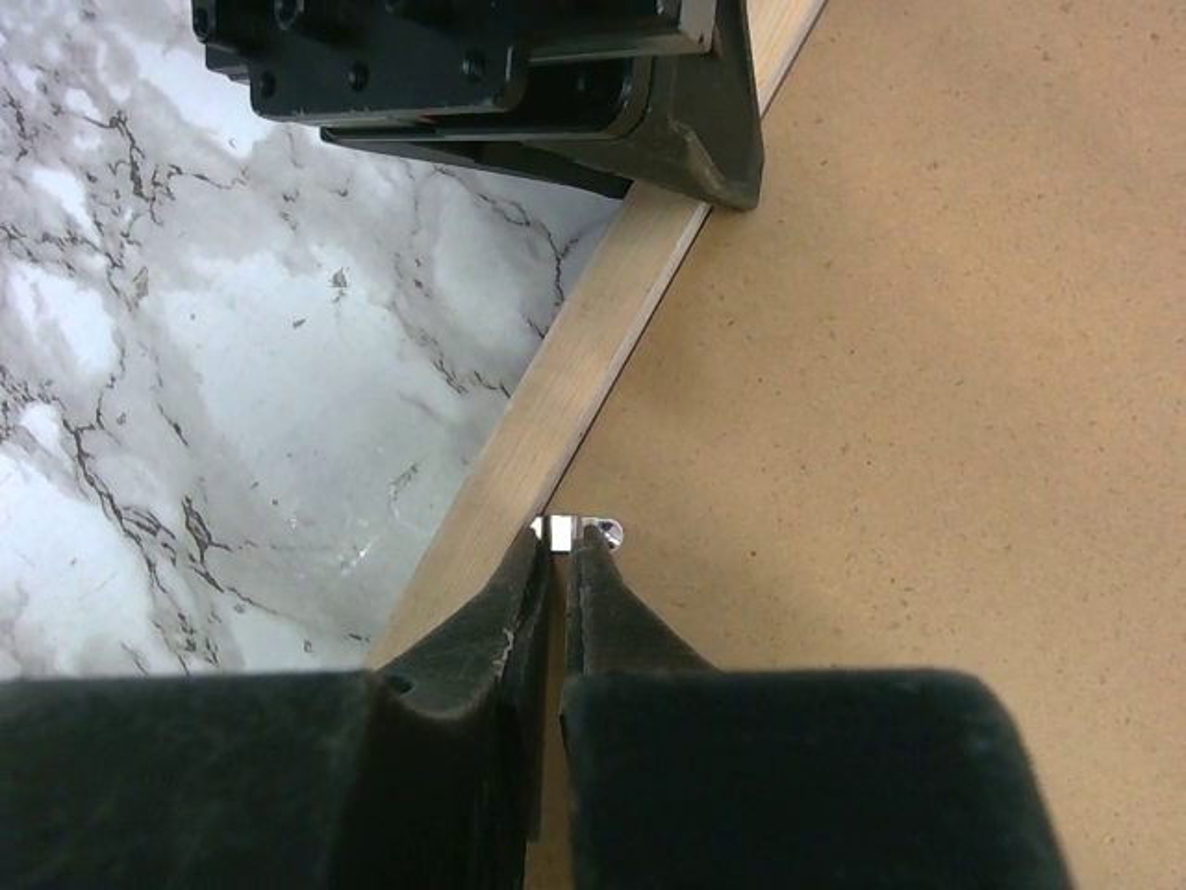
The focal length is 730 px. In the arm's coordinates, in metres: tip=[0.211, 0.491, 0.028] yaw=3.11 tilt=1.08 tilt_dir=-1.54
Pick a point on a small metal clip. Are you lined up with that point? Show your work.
Small metal clip: at (558, 533)
Where the gripper would land if it went straight down: (578, 549)
Offset right in the image ≈ -0.001 m
Offset up in the image ≈ 0.002 m
Image right, in the arm's axes = (cos(yaw), sin(yaw)) = (cos(3.11), sin(3.11)) = (-1.000, 0.032)
Image up, in the arm's axes = (-sin(yaw), cos(yaw)) = (-0.032, -1.000)
Move = offset right × image right + offset up × image up = -0.001 × (-1.000, 0.032) + 0.002 × (-0.032, -1.000) = (0.001, -0.002) m
New position = tip + move = (0.211, 0.491) + (0.001, -0.002) = (0.212, 0.489) m
Distance to move = √(0.001² + (-0.002)²) = 0.002 m
Lined up (within 0.02 m)? 0.002 < 0.02, so yes
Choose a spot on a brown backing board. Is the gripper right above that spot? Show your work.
Brown backing board: at (883, 440)
Where the gripper would land if it went straight down: (578, 549)
Offset right in the image ≈ 0.065 m
Offset up in the image ≈ 0.021 m
Image right, in the arm's axes = (cos(yaw), sin(yaw)) = (cos(3.11), sin(3.11)) = (-1.000, 0.032)
Image up, in the arm's axes = (-sin(yaw), cos(yaw)) = (-0.032, -1.000)
Move = offset right × image right + offset up × image up = 0.065 × (-1.000, 0.032) + 0.021 × (-0.032, -1.000) = (-0.066, -0.019) m
New position = tip + move = (0.211, 0.491) + (-0.066, -0.019) = (0.145, 0.472) m
Distance to move = √((-0.066)² + (-0.019)²) = 0.069 m
Lined up (within 0.02 m)? 0.069 ≥ 0.02, so no
